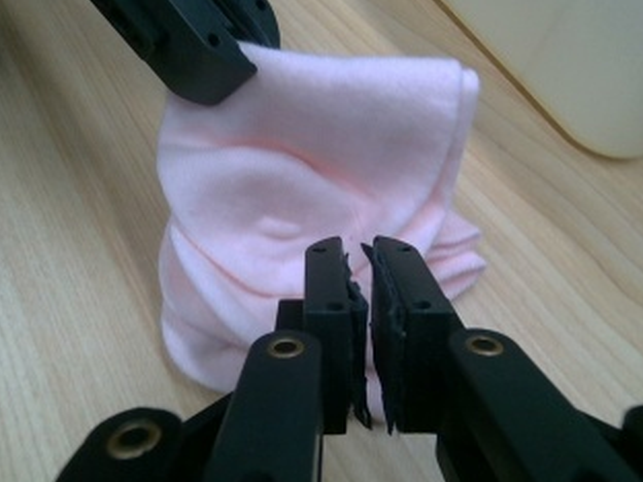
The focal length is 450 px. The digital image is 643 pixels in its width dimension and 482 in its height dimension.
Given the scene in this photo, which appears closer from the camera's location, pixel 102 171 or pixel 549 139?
pixel 102 171

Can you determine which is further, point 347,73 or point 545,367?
point 545,367

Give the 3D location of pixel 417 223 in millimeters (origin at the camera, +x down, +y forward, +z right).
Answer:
(-5, 118, 25)

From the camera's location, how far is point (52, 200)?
0.144 meters

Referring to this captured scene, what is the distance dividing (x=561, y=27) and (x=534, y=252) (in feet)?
0.293

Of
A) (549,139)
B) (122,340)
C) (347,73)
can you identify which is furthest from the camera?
(549,139)

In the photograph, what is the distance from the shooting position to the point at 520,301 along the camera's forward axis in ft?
0.494

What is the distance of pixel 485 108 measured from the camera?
7.69 inches

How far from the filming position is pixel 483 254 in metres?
0.157

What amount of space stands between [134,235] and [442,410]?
0.110 metres

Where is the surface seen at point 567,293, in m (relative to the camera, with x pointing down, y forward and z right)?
(0.018, 0.155, 0.085)

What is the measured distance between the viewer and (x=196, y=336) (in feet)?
0.340

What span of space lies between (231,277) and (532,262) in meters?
0.112

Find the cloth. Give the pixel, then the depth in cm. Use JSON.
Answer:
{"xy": [297, 202], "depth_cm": 10.5}

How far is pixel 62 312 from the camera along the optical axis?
127mm

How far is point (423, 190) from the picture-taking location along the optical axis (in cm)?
10.8

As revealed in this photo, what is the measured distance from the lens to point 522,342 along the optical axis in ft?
0.469

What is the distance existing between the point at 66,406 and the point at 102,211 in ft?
0.198
